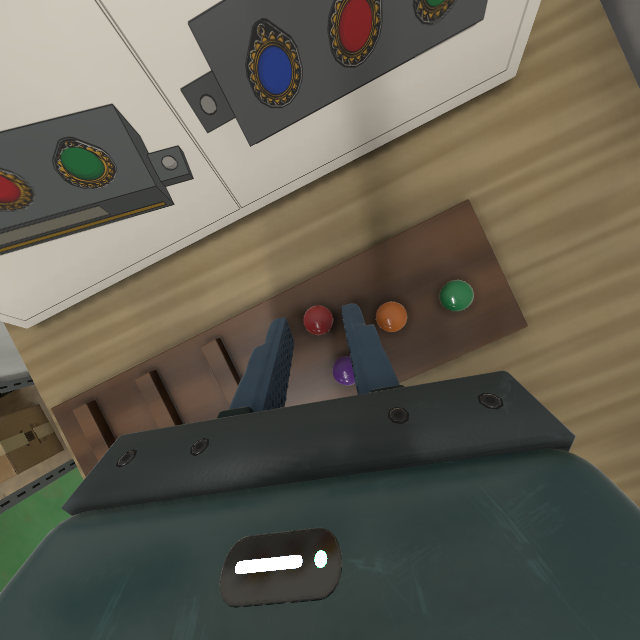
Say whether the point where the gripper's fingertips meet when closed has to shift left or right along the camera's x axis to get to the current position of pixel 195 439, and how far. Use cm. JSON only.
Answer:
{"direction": "left", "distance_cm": 3.1}

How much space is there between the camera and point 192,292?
194 mm

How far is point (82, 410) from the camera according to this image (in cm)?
19.0

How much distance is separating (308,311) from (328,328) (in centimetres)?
1.9

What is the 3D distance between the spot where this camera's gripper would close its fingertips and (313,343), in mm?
32

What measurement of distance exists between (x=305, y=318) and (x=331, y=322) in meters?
0.02

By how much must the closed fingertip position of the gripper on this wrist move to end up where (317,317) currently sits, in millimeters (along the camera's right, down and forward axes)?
(0, -5, 17)

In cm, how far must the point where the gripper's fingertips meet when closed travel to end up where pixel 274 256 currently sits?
7.2

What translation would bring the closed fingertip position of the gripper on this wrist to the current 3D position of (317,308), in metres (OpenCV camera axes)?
(0.000, -0.011, 0.019)

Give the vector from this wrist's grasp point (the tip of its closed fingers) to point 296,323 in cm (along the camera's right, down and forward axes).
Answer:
(-1.6, 0.0, 2.9)

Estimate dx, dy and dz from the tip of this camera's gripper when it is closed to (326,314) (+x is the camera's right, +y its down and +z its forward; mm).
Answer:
(7, -7, 18)

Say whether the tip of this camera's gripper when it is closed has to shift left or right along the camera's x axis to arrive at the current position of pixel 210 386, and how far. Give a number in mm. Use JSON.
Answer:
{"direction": "left", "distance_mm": 85}

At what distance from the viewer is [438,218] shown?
16.9 cm

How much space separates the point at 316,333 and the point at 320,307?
0.063ft

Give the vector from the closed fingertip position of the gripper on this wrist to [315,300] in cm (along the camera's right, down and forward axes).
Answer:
(-0.1, -1.8, 2.7)

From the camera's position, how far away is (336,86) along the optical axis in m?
0.14

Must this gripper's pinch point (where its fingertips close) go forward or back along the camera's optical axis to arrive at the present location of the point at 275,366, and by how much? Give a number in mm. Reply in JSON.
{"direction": "back", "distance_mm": 44}

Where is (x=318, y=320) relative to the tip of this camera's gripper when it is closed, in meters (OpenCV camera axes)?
(0.001, -0.003, 0.017)

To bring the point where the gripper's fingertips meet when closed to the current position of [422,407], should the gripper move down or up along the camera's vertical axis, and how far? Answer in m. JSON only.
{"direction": "down", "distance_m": 0.018}

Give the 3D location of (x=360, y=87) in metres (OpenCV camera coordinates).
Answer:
(0.024, -0.137, 0.140)
